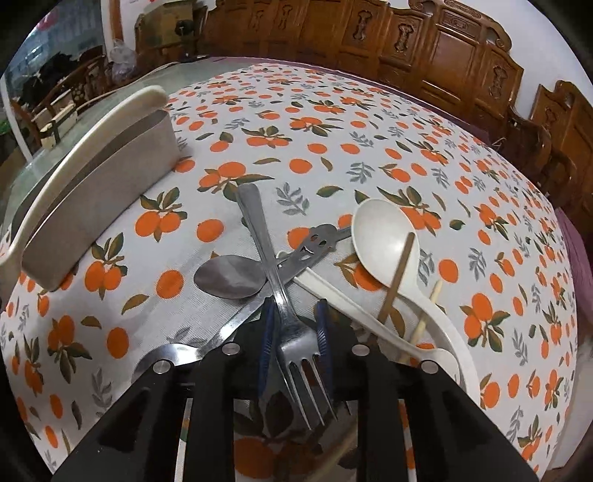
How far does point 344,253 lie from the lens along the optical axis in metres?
0.153

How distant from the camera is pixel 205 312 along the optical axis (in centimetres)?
12.6

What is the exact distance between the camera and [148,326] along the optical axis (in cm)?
11.6

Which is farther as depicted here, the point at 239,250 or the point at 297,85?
the point at 297,85

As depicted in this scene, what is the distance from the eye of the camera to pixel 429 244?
0.163m

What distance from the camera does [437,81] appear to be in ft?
2.175

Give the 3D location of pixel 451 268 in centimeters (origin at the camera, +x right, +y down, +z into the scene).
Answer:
(12.5, 1.5, 15.1)

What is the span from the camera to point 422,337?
0.400ft

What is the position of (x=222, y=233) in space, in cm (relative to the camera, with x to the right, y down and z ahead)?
(-5.2, -1.2, 15.7)

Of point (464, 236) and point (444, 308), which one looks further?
point (464, 236)

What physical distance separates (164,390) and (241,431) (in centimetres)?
6.5

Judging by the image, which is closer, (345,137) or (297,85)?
(345,137)

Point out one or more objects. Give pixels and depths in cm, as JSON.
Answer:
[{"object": "pale chopstick", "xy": [418, 333], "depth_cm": 12.2}, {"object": "white ladle", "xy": [382, 234], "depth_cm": 14.4}, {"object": "cut-out handle", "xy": [319, 245], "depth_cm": 15.2}, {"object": "metal spoon", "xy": [230, 276], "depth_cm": 13.2}, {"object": "metal fork", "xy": [259, 223], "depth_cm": 16.1}, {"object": "brown chopstick", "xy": [398, 274], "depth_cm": 13.6}]

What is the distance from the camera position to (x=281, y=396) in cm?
10.3

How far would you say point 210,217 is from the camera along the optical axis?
0.165 meters

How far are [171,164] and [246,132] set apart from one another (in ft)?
0.314

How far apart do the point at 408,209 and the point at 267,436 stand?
0.198 metres

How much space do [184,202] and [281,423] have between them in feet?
0.573
